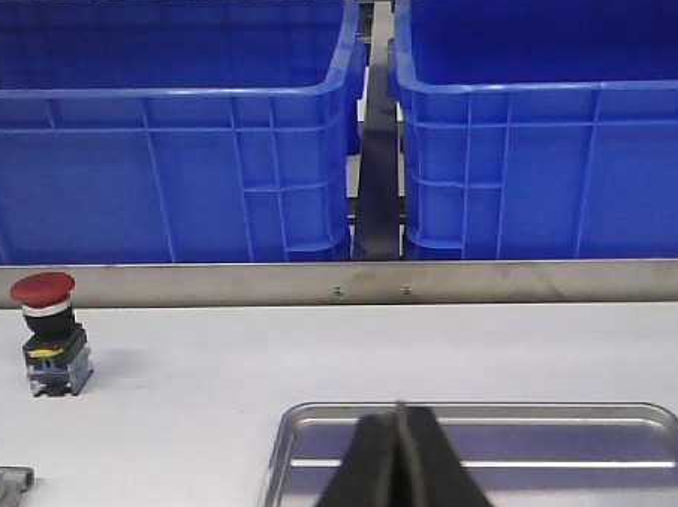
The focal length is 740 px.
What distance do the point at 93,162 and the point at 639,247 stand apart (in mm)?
435

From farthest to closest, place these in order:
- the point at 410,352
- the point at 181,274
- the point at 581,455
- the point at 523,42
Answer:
the point at 523,42, the point at 181,274, the point at 410,352, the point at 581,455

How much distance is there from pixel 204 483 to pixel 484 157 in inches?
12.14

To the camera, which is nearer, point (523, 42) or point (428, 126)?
point (428, 126)

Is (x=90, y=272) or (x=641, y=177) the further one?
(x=90, y=272)

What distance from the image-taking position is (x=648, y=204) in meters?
0.566

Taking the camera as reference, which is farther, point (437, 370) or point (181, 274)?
point (181, 274)

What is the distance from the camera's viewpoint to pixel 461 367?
50.9cm

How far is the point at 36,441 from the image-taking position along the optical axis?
0.459 metres

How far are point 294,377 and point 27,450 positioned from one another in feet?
0.548

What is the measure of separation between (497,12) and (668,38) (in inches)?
7.30

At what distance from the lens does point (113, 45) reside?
0.842 meters

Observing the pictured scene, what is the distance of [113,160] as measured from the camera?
1.897 feet

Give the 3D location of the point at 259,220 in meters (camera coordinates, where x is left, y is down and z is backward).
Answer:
(0.064, -0.026, -0.598)

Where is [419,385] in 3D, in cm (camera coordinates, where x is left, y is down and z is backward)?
(-5.4, 8.9, -49.3)

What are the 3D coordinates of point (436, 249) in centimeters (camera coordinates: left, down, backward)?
(-8.0, -0.4, -60.3)

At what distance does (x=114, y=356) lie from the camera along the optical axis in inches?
21.57

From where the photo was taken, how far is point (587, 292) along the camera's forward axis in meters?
0.594

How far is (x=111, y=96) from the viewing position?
551 millimetres

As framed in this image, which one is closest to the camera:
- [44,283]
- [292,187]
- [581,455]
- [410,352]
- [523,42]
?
[581,455]

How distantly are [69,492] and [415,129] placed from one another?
1.105 feet

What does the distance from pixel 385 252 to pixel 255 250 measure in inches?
4.23

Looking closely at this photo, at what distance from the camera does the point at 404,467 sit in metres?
0.093
